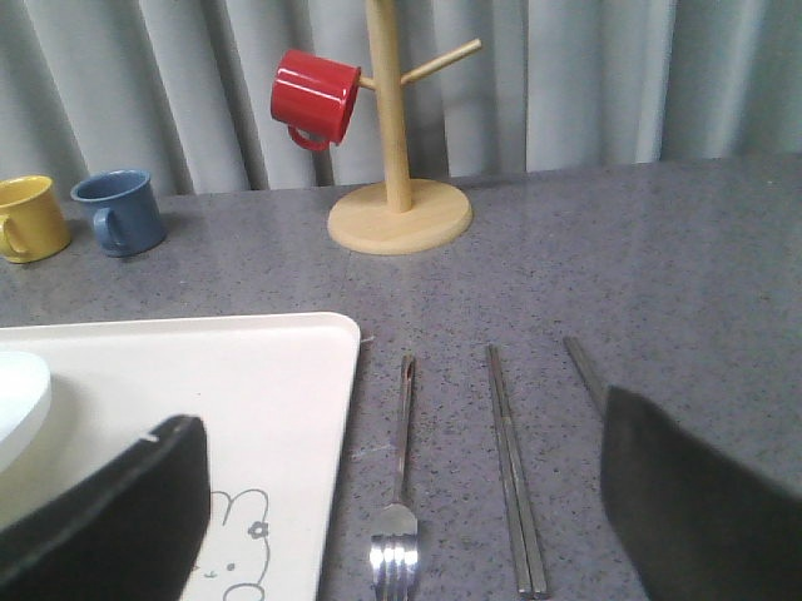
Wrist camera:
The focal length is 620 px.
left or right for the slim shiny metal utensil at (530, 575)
Right
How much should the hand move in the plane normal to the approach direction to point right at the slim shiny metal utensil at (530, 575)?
61 mm right, 169 mm down
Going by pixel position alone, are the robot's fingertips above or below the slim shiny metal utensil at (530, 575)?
Above
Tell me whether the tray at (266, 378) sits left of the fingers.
Yes
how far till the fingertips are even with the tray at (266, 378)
Approx. 295 mm
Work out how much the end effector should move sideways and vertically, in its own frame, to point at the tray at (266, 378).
99 mm left, 148 mm down
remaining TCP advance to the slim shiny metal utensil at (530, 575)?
Approx. 138 mm
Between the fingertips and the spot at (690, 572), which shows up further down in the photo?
The spot at (690, 572)
